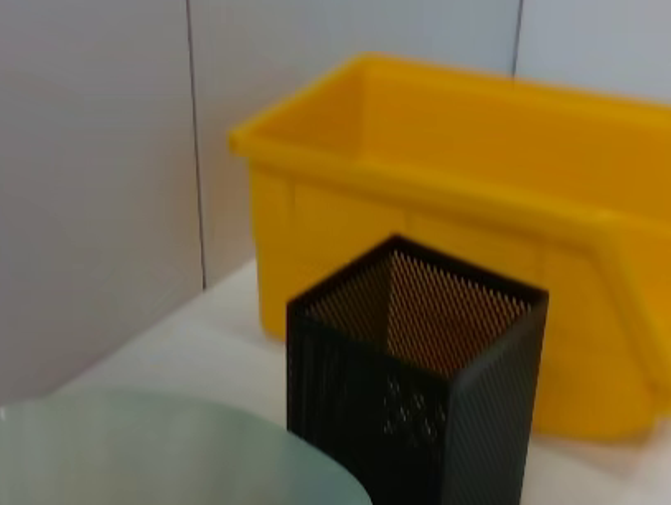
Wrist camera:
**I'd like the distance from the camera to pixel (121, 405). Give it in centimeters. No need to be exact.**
About 40 cm.

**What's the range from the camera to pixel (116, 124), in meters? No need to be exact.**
0.48 m, roughly.

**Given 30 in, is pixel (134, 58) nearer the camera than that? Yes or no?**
Yes

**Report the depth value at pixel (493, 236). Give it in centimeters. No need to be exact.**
I'd say 44 cm.

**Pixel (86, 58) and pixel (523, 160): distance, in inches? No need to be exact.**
Roughly 10 in.

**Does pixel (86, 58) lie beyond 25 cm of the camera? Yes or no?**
Yes

